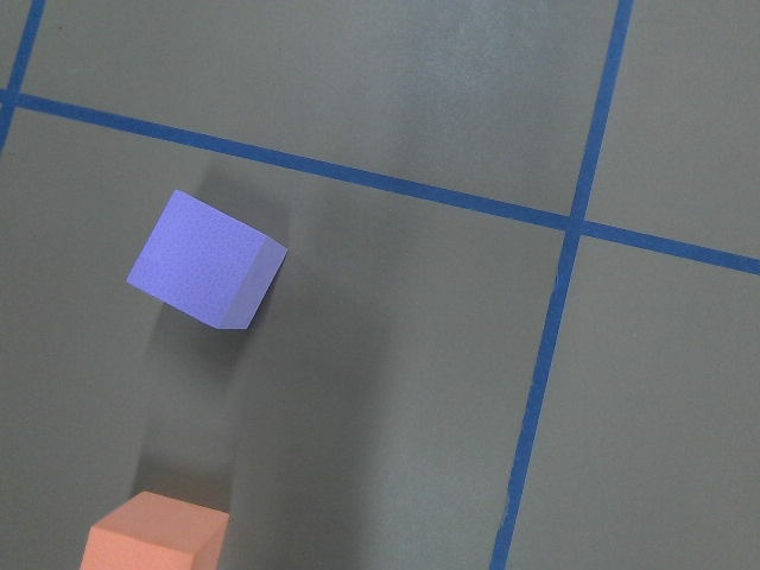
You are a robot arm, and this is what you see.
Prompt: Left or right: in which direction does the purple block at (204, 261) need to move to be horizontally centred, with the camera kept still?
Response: right

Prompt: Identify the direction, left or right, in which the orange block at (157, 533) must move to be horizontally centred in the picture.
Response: right

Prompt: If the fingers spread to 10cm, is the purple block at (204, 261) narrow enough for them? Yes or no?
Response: yes

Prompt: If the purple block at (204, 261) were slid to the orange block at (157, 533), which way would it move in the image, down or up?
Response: down

